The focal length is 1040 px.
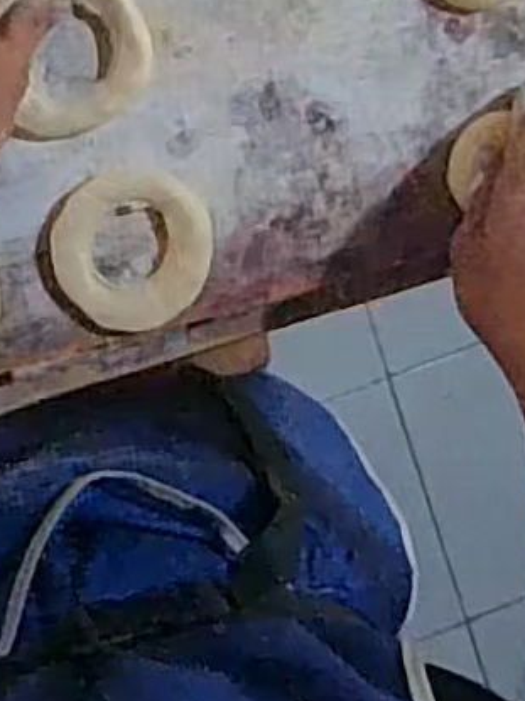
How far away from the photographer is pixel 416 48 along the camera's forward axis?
523 mm

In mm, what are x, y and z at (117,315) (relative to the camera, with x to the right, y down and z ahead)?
(-70, -17, 495)

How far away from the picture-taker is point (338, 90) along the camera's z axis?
1.700ft

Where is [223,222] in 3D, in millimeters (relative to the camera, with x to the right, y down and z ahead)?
(-20, -64, 515)

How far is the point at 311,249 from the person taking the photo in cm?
52.3

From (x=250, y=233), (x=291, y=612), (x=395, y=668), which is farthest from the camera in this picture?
(x=250, y=233)

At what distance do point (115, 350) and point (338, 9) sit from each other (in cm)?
20.4

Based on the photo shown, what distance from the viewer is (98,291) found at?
492 mm

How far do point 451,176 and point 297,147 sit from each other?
79 millimetres

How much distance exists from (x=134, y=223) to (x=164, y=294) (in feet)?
0.131

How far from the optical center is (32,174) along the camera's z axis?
491 mm

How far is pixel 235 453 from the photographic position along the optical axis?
1.834 feet

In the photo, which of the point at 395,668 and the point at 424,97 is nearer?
the point at 395,668

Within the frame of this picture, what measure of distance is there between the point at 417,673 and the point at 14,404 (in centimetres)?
24.0

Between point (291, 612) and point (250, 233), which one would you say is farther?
point (250, 233)

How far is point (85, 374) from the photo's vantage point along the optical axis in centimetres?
52.7

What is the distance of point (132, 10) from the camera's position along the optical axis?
1.587 feet

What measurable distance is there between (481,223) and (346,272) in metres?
0.093

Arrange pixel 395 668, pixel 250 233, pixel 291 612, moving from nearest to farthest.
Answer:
pixel 395 668
pixel 291 612
pixel 250 233

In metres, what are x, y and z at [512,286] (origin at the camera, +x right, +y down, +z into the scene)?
(0.106, -0.028, 0.455)

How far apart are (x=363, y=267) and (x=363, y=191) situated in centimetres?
3.9

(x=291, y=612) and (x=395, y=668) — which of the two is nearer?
(x=395, y=668)

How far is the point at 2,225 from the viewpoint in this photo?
0.489m
